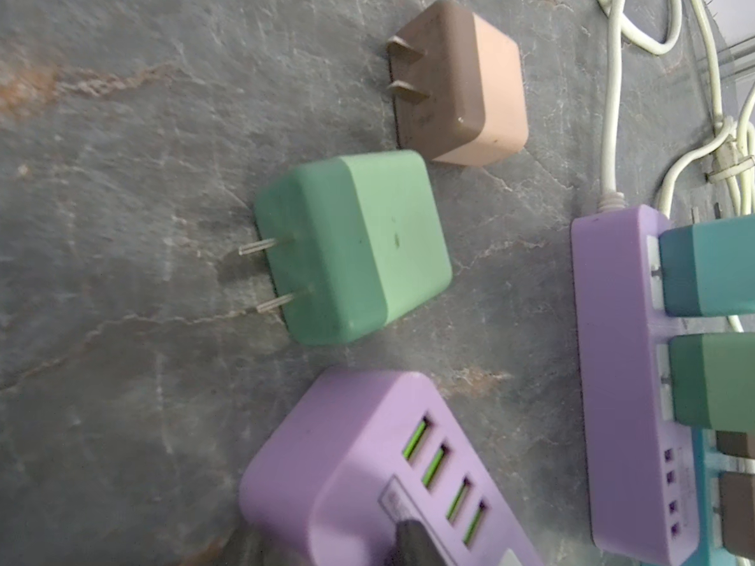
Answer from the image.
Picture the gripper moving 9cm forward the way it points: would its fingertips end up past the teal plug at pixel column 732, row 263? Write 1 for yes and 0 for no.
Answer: 0
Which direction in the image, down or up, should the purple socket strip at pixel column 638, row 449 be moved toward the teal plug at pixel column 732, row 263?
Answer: up
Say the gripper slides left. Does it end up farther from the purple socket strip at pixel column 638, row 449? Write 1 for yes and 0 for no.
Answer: 1
